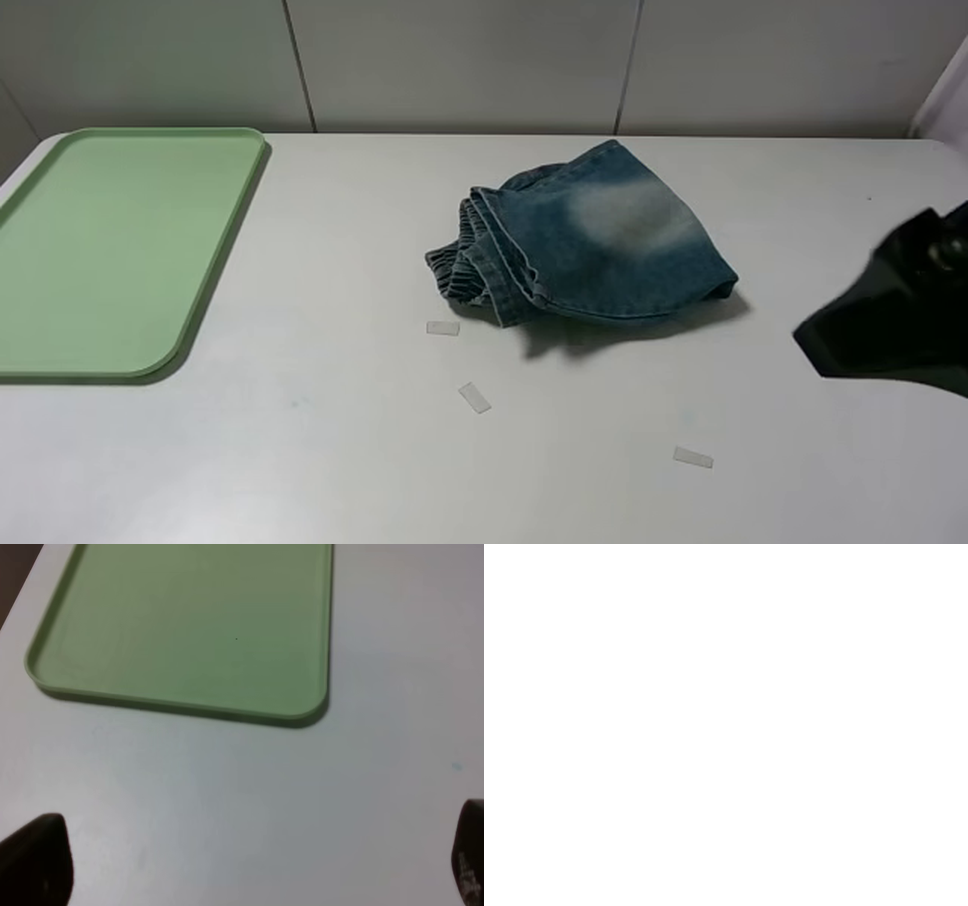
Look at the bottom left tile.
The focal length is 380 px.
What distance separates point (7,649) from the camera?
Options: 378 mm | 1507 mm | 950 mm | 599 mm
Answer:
378 mm
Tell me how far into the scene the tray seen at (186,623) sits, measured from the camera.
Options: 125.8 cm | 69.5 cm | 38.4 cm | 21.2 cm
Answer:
38.4 cm
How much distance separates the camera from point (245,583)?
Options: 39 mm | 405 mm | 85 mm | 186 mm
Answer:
405 mm
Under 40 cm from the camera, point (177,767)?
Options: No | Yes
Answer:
Yes
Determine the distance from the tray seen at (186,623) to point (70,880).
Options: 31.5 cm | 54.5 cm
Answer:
31.5 cm
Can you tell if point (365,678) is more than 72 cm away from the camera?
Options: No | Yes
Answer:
No
